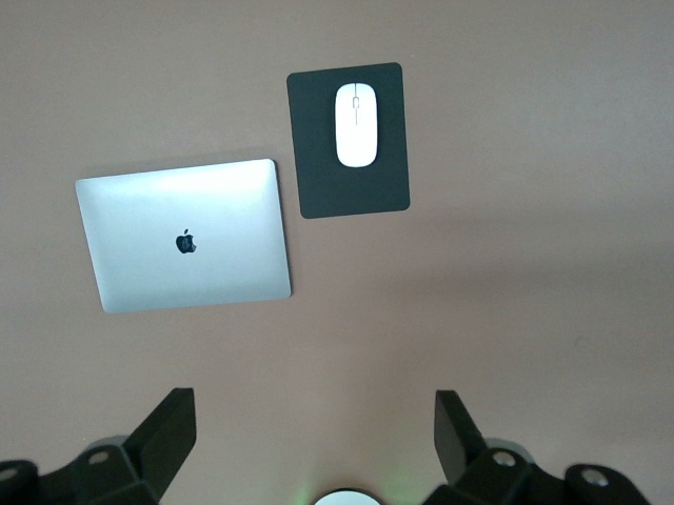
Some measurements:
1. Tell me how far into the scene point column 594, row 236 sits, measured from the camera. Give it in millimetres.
616 millimetres.
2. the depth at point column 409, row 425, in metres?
0.685 metres.
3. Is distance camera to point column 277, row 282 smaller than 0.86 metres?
Yes.
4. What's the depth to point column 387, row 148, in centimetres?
59.6 centimetres.
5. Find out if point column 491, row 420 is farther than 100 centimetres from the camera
No.
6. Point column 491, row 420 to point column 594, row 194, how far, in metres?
0.396 metres.
